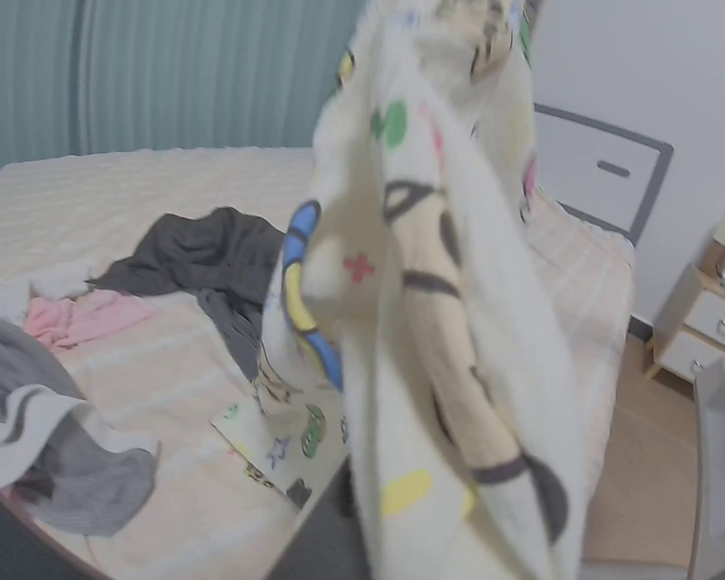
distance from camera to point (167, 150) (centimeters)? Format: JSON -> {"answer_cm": 98.4}
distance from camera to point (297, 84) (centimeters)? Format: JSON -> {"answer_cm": 149.0}
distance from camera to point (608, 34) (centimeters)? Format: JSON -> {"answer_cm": 79.6}
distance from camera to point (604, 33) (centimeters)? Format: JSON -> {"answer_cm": 80.8}
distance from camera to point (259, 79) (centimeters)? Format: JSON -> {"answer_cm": 134.9}
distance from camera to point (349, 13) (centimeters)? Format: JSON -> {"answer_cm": 137.8}
